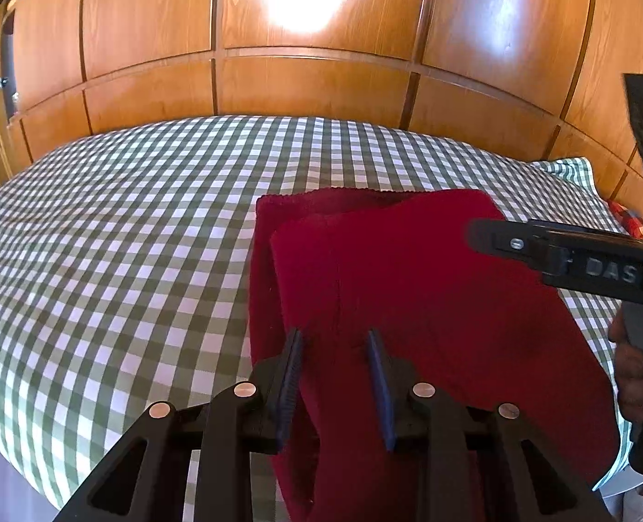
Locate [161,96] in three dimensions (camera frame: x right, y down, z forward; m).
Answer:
(-0.354, -0.359, 0.475)

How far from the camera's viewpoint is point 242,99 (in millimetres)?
499

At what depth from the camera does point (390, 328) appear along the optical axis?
0.134 m

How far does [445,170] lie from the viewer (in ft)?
1.273

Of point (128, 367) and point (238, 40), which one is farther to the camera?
point (238, 40)

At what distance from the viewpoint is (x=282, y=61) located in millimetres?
441

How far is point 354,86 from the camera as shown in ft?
1.553

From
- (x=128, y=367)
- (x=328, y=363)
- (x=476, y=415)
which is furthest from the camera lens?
(x=128, y=367)

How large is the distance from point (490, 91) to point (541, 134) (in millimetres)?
189

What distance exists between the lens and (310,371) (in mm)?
117

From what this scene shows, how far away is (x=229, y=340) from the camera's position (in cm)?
18.9

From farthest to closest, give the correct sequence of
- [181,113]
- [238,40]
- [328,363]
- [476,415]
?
1. [181,113]
2. [238,40]
3. [328,363]
4. [476,415]

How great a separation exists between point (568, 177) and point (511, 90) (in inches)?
11.84

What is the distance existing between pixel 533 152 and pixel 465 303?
0.647 m

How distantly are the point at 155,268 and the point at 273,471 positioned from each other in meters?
0.194

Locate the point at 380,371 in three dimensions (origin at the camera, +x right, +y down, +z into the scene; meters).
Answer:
(0.019, 0.036, 0.088)

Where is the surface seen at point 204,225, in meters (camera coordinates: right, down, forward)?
(-0.118, -0.036, 0.270)

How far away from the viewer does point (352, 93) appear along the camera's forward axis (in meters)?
0.485

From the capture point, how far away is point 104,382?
150 millimetres

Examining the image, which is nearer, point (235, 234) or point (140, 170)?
point (235, 234)

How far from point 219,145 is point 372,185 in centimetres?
24.1

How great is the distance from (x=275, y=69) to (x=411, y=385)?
0.565 meters

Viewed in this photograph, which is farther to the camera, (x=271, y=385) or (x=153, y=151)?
(x=153, y=151)
